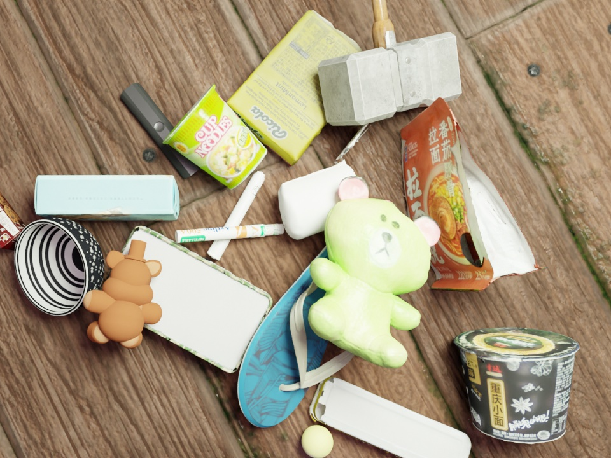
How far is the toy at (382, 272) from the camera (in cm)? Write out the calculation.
Edges: (394, 204), (342, 348)
Physical span across the view ~ 18.0 cm
Span in pixels = sqrt((394 - 342)**2 + (348 - 204)**2) = 153 px
Focal length ~ 580 px
Distance = focal length * physical span / span in pixels = 580 * 18.0 / 153 = 68.2 cm
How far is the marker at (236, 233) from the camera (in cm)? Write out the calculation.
Edges: (174, 237), (284, 228)
Physical span across the view ~ 14.3 cm
Span in pixels = sqrt((284 - 174)**2 + (237 - 228)**2) = 110 px
Distance = focal length * physical span / span in pixels = 580 * 14.3 / 110 = 75.4 cm
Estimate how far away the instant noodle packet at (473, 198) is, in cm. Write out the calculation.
Edges: (408, 123), (489, 284)
Physical span across the view ~ 22.1 cm
Span in pixels = sqrt((489 - 408)**2 + (284 - 123)**2) = 180 px
Distance = focal length * physical span / span in pixels = 580 * 22.1 / 180 = 71.2 cm
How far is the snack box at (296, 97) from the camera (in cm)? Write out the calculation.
Edges: (348, 36), (259, 138)
Physical span across the view ~ 18.3 cm
Span in pixels = sqrt((348 - 259)**2 + (138 - 36)**2) = 135 px
Distance = focal length * physical span / span in pixels = 580 * 18.3 / 135 = 78.6 cm
